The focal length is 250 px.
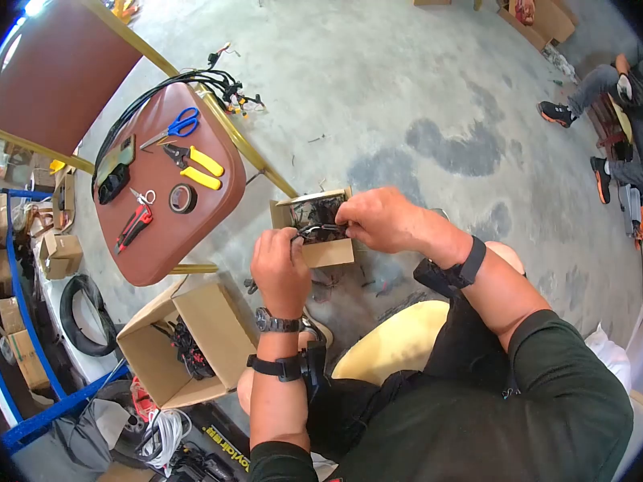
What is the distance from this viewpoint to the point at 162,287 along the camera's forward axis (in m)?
0.900

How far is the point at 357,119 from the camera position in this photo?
794mm

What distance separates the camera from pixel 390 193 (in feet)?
1.032

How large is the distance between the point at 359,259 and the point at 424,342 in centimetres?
38.6

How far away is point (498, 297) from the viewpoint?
24.4 centimetres

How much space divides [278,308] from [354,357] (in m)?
0.315

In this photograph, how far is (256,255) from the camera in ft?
1.102

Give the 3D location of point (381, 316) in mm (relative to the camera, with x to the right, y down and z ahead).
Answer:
(200, 251, 779)

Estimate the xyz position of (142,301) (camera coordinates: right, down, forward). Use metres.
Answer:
(-0.856, 0.287, 0.927)

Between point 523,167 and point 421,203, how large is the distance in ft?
1.694

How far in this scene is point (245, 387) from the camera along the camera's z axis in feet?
1.202

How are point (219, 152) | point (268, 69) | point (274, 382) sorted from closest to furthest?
point (274, 382)
point (219, 152)
point (268, 69)

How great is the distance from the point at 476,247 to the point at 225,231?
0.797 metres

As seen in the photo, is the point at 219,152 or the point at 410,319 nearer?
the point at 219,152

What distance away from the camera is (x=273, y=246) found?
32.2 cm

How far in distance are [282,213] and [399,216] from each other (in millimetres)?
505

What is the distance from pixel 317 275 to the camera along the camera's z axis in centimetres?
81.5

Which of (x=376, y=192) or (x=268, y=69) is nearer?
(x=376, y=192)

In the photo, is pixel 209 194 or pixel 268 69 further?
pixel 268 69

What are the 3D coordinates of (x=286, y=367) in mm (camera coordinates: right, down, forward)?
(-49, 178, 314)

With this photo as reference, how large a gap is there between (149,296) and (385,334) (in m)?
1.021

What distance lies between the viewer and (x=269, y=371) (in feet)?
1.017

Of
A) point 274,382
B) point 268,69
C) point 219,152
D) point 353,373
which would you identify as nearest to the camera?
point 274,382
